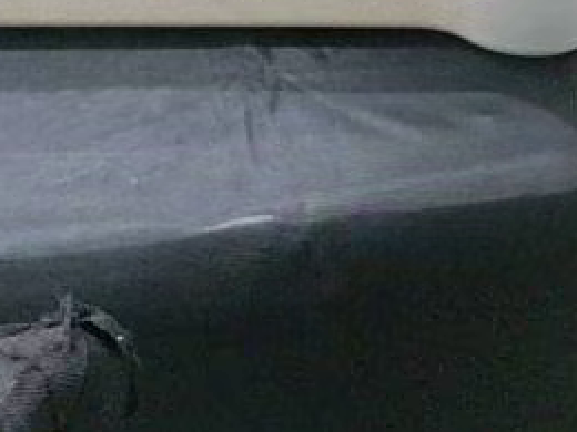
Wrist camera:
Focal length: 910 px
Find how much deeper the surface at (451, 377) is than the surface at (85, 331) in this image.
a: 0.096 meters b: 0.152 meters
b: 0.152 meters
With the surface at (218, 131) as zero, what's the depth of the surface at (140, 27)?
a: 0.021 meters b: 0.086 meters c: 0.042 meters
c: 0.042 meters
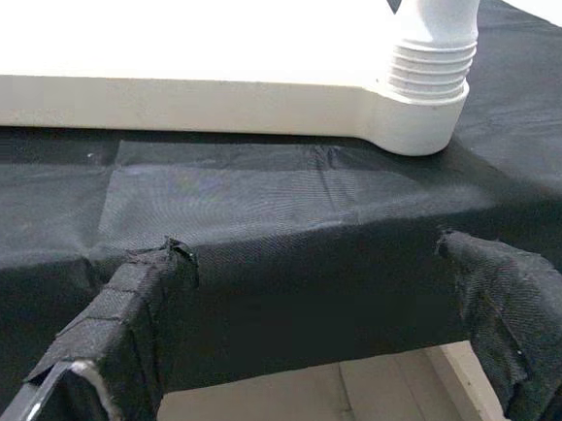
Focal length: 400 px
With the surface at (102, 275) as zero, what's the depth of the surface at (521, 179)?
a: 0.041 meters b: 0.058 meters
a: 0.041 meters
